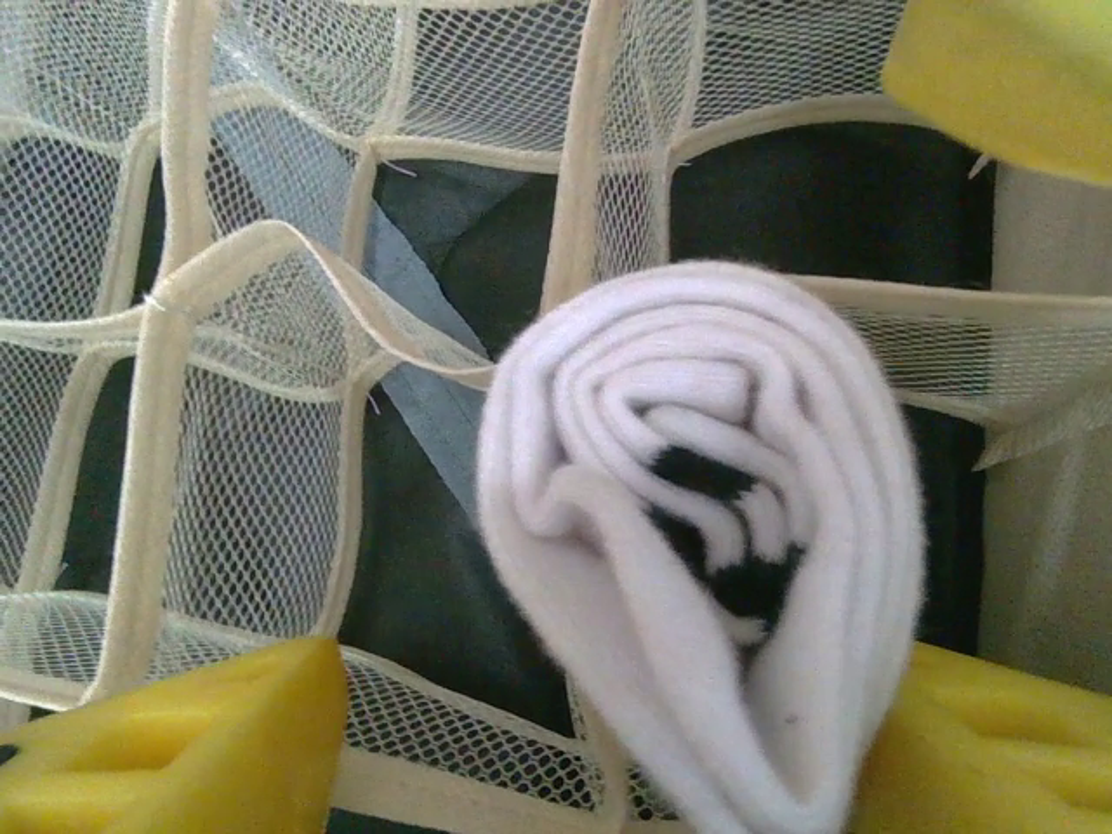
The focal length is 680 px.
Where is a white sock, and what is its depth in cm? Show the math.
Position in the image: (701, 494)
Edges: (490, 548), (921, 548)
Span in the image = 921 - 490 = 431 px
Actual span ≈ 4.1 cm
Distance = focal length * actual span / span in the image = 680 * 4.1 / 431 = 6.5 cm
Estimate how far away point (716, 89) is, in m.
0.162
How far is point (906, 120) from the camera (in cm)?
15.5
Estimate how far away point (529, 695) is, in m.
0.147
